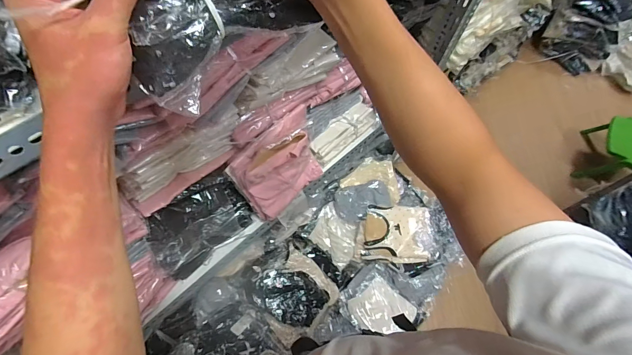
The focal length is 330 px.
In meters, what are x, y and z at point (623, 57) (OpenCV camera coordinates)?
(1.901, -0.744, 2.018)

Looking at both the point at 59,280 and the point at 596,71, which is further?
the point at 596,71

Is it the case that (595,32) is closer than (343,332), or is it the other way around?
(343,332)

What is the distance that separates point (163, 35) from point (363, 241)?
1145 mm

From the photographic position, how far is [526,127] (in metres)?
1.734

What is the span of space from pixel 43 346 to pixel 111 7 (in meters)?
0.247

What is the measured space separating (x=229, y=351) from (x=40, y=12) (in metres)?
1.115

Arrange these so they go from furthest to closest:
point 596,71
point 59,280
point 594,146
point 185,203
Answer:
1. point 596,71
2. point 594,146
3. point 185,203
4. point 59,280

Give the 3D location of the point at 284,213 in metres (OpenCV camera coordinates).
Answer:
(-0.087, 0.098, 0.900)

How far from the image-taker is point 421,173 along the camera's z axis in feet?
1.157

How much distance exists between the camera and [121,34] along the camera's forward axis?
0.739 feet

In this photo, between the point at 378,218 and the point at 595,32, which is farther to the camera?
the point at 595,32

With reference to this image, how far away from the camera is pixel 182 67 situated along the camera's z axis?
0.871 ft

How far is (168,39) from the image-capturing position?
252 millimetres

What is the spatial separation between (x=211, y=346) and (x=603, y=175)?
1921 millimetres

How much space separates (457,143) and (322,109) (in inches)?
23.99

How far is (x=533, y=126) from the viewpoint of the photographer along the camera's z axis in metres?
1.732

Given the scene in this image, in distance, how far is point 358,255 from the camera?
132.8 cm

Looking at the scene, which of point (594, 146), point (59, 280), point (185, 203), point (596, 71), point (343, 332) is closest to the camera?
point (59, 280)

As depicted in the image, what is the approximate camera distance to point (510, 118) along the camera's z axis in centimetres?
180.3

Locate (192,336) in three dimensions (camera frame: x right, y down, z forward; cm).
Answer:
(-41.5, 53.3, 109.2)

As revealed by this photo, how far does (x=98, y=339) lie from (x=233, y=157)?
49.2cm

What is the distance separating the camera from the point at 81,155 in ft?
0.787
